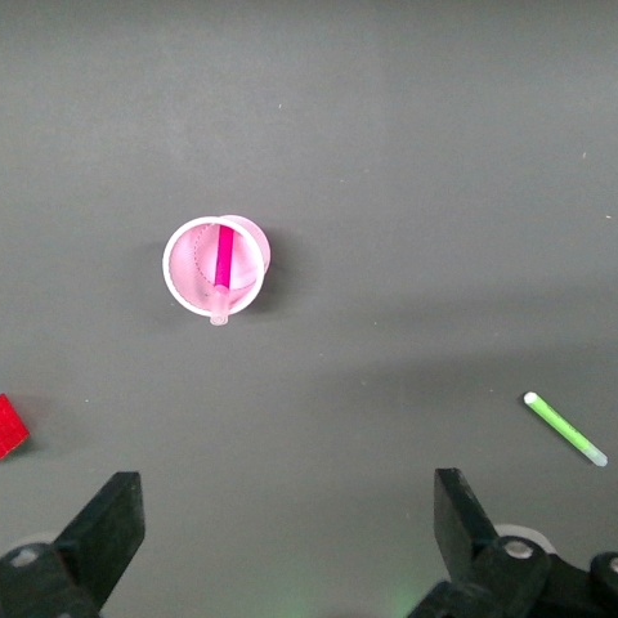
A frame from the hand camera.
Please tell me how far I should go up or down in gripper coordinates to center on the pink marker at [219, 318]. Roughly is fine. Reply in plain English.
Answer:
The gripper's vertical error to the pink marker at [219, 318], expressed in its own frame, is 3 centimetres up.
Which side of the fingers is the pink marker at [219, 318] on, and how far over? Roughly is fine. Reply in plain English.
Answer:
The left/right displacement of the pink marker at [219, 318] relative to the tool tip is 8 centimetres to the left.
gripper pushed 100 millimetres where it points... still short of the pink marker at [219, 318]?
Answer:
yes
